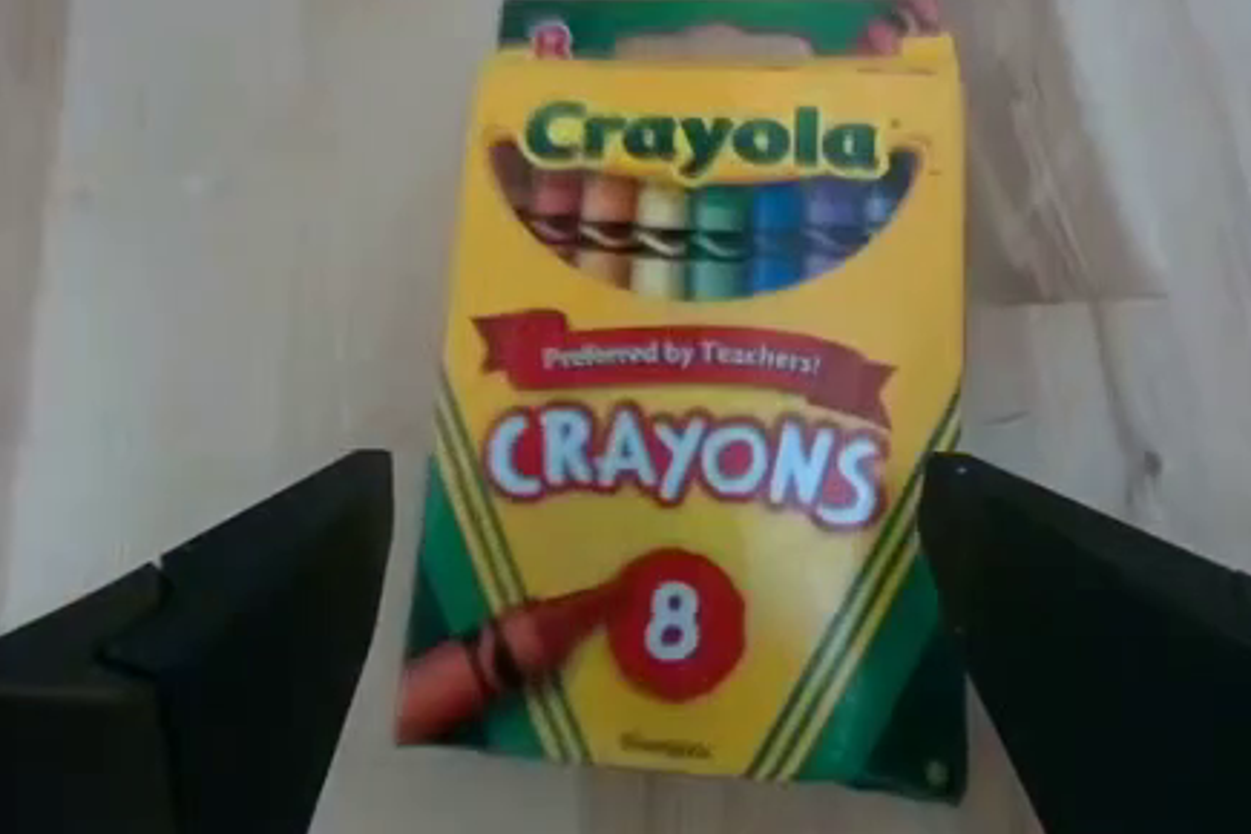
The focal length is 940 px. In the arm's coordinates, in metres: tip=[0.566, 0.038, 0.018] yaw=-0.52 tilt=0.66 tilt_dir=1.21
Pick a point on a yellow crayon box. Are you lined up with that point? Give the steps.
Yellow crayon box: pixel (700, 383)
Going straight down, the gripper lands at: (664, 498)
Error right in the picture ≈ 0.004 m
Error up in the picture ≈ 0.015 m
Picture right, in the arm's axes = (cos(yaw), sin(yaw)) = (cos(-0.52), sin(-0.52)) = (0.868, -0.497)
Picture up, in the arm's axes = (-sin(yaw), cos(yaw)) = (0.497, 0.868)
Move = error right * picture right + error up * picture up = 0.004 * (0.868, -0.497) + 0.015 * (0.497, 0.868) = (0.011, 0.011) m
Target = tip + move = (0.566, 0.038) + (0.011, 0.011) = (0.577, 0.049) m
Length of the move = sqrt(0.011^2 + 0.011^2) = 0.016 m
Lined up (within 0.02 m)? 0.016 < 0.02, so yes
